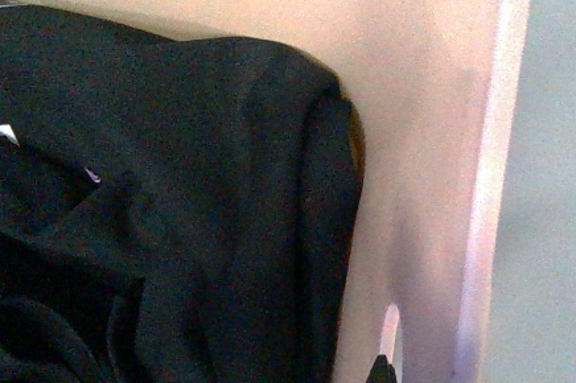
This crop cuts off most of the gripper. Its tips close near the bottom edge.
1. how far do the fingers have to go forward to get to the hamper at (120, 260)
110 mm
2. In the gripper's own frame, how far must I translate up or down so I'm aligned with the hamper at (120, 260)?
Down by 42 mm
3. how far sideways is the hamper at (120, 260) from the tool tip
Left by 101 mm
